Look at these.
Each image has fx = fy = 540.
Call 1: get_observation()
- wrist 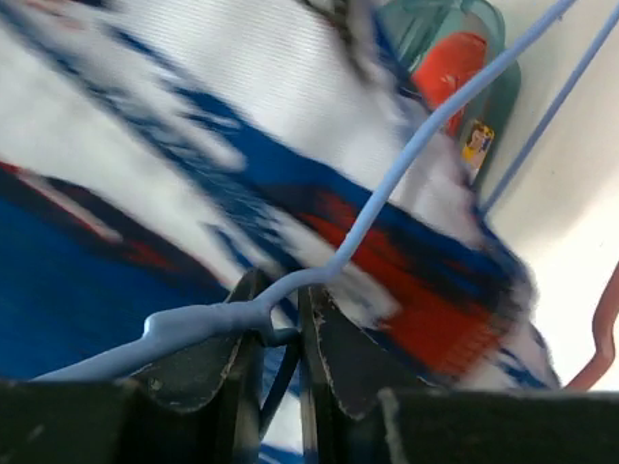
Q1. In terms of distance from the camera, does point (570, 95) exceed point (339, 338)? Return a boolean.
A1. True

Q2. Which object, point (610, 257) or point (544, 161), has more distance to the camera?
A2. point (544, 161)

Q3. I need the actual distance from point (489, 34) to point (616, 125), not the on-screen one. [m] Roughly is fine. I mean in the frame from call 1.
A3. 0.15

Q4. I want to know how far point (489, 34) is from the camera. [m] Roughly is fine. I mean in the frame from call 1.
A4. 0.52

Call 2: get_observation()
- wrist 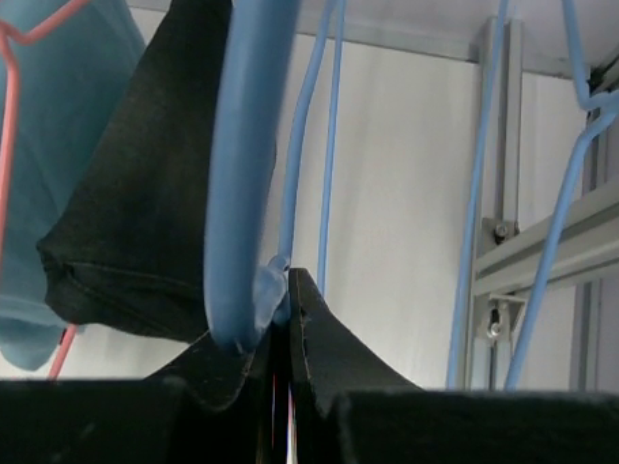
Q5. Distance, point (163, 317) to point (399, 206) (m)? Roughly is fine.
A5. 0.33

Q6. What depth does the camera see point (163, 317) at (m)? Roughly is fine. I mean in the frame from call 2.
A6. 0.33

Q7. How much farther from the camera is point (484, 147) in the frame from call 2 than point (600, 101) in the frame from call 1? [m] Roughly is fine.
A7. 0.10

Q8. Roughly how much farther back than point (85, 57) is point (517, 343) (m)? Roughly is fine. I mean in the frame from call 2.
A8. 0.15

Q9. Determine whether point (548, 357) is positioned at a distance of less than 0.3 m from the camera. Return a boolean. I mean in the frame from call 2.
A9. False

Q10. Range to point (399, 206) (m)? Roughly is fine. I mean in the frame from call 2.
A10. 0.59

